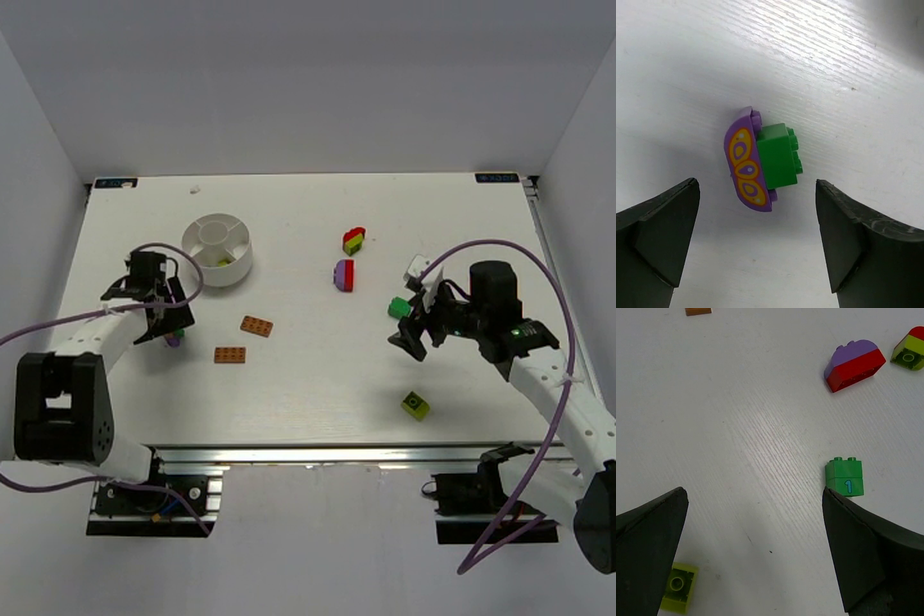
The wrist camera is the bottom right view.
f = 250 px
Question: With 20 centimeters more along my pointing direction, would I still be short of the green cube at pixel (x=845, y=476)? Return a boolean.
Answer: false

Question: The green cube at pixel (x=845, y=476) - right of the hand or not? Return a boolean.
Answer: true

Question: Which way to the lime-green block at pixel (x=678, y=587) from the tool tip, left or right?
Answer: left

